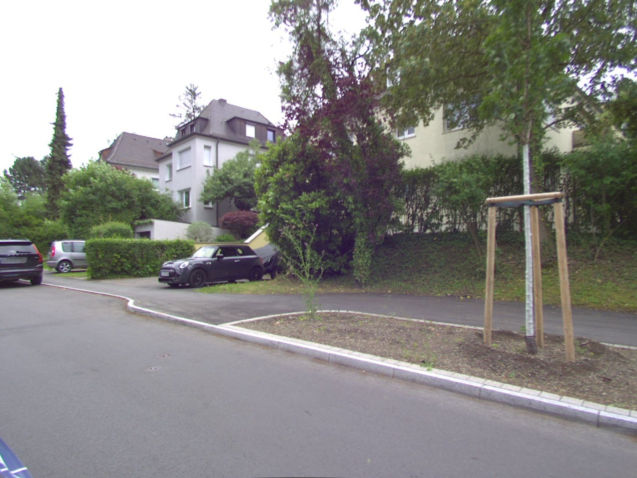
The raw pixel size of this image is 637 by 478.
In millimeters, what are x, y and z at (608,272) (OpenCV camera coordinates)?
(6176, 693, 8767)

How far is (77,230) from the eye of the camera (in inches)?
907

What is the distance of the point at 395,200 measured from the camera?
1085 cm

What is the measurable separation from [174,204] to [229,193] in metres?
4.26

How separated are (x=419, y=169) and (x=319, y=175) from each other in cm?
350

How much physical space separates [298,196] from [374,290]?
4.04 m

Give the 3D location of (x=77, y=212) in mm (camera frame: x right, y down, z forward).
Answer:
(-14974, -1576, 24022)

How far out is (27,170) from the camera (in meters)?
65.6

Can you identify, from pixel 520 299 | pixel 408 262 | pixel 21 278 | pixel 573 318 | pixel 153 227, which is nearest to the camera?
pixel 573 318

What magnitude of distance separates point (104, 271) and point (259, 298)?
32.4ft

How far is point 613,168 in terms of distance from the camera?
29.3 feet

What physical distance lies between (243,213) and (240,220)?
0.84m

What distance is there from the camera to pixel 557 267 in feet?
31.2

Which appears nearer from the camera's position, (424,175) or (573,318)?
(573,318)

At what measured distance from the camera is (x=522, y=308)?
7.76 m

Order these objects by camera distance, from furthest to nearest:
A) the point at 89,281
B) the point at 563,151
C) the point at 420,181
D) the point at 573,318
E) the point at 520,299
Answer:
the point at 89,281 > the point at 420,181 > the point at 563,151 > the point at 520,299 > the point at 573,318

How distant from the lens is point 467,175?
1032 centimetres

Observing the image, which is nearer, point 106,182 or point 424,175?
point 424,175

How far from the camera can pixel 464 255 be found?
1134 centimetres

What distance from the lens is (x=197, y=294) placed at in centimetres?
1065

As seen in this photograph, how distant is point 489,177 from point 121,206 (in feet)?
68.2

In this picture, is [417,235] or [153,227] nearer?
[417,235]

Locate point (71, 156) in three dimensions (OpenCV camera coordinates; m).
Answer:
(-25.78, -8.40, 40.34)
